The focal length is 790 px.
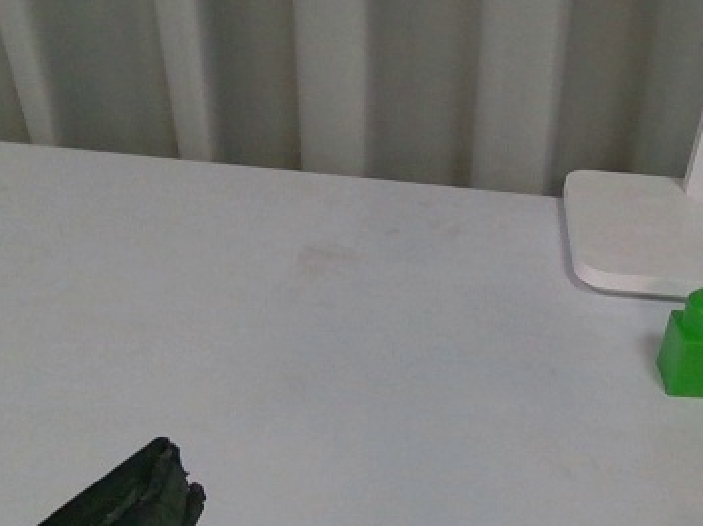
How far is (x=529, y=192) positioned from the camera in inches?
26.32

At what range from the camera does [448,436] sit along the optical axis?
387 millimetres

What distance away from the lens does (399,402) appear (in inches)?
16.14

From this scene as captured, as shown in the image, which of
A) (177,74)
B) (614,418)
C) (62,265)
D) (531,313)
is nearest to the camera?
(614,418)

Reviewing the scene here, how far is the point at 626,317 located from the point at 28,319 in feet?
1.18

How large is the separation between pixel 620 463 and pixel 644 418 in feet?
0.13

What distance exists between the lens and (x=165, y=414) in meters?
0.41

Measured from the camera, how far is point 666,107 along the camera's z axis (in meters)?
0.64

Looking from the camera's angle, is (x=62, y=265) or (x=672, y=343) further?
(x=62, y=265)

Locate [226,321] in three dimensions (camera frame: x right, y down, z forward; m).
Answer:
(-0.073, 0.035, 0.479)

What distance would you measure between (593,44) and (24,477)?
50.7 centimetres

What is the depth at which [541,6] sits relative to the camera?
59.6 cm

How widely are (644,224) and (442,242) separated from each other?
0.14 metres

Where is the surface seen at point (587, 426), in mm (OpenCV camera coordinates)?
(120, 83, 390)

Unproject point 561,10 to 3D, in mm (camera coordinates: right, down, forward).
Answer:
(157, -188, 592)

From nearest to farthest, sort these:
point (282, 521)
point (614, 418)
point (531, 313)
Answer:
point (282, 521)
point (614, 418)
point (531, 313)

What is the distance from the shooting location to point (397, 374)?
43.0 cm

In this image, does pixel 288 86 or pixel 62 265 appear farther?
pixel 288 86

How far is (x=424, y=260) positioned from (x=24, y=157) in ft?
1.19

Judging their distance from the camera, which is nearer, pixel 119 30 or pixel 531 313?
pixel 531 313

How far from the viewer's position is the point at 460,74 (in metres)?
0.68

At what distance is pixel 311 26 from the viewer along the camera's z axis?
65.8cm

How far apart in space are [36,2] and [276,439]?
0.48 metres
